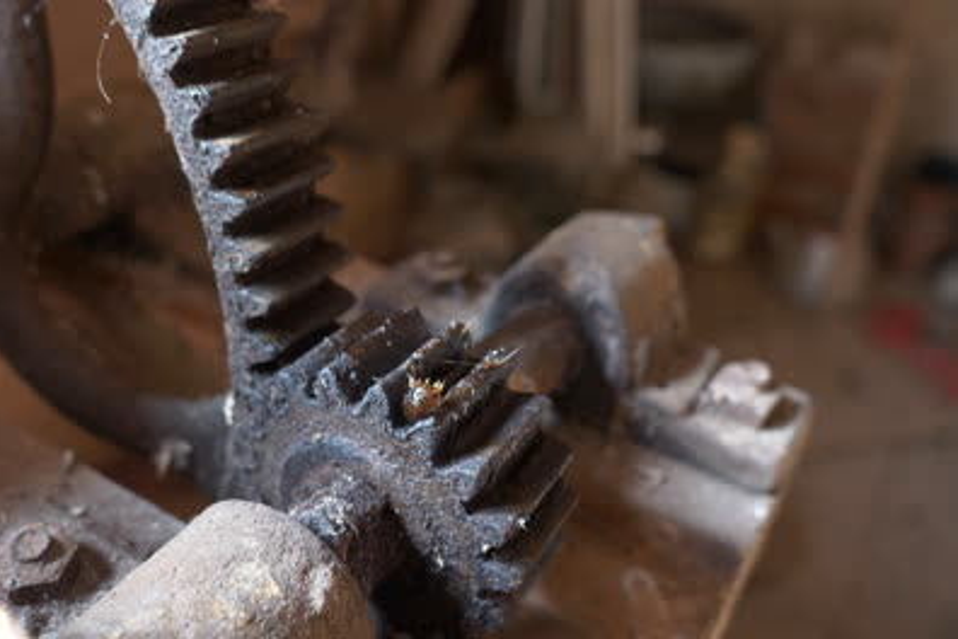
length (the gear tooth at pixel 216,30) ... 43mm
nearest pick (the curved metal arm at pixel 85,373, the nut at pixel 39,565) ... the nut
the dusty metal part at pixel 603,291 est. width ... 67mm
the nut at pixel 39,565 physical width ... 23mm
required jaw opening for the gear tooth at pixel 216,30 ... 17mm
estimated depth of the dusty metal part at pixel 603,291 ... 595mm
range the dusty metal part at pixel 603,291 to the gear tooth at pixel 216,30 ... 187mm
